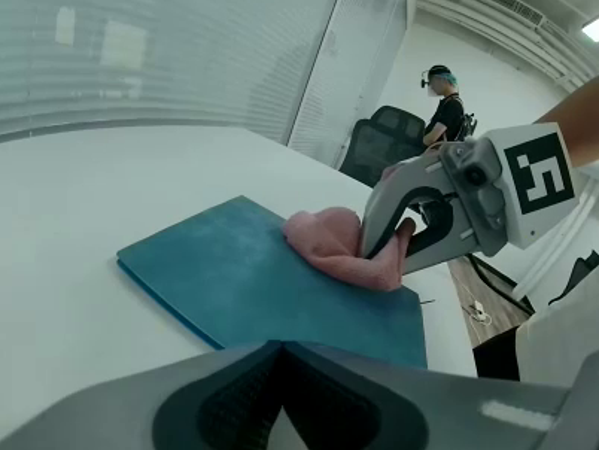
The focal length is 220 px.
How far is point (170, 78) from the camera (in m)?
0.392
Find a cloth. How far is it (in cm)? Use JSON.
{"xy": [324, 242], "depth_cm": 18.6}
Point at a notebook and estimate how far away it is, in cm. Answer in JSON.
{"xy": [240, 279], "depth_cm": 14.9}
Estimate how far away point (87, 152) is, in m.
0.235
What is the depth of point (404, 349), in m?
0.140
